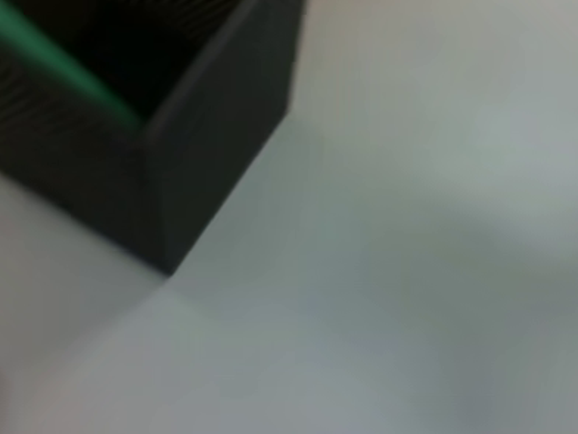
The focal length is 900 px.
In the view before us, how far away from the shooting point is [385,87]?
324 mm

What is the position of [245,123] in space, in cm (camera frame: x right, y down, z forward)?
(-1.3, -2.8, 26.9)

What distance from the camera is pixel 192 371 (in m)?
0.28

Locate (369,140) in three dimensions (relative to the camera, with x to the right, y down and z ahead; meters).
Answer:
(0.028, -0.027, 0.314)

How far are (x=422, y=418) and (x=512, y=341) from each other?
0.130 feet

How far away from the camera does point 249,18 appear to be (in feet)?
0.72

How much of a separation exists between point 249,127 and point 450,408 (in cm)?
10.7

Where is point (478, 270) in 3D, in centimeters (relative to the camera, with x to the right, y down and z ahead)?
(6.3, 1.8, 29.6)

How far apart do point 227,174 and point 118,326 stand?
0.06 m

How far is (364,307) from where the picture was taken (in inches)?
11.33

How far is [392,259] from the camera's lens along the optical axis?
0.969 feet

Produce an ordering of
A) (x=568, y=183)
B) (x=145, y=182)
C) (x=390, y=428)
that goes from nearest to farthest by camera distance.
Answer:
1. (x=145, y=182)
2. (x=390, y=428)
3. (x=568, y=183)

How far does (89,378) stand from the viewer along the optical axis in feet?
0.89

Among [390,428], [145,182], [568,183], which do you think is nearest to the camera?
[145,182]

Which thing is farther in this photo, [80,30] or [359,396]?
[80,30]

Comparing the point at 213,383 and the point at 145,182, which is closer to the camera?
the point at 145,182

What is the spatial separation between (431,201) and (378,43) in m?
0.07

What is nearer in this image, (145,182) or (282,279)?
(145,182)

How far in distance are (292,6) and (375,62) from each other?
0.08 meters

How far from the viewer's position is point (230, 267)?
290 mm

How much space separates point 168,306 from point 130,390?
0.03 metres

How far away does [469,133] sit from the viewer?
31.9 centimetres

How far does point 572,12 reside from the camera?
346 mm
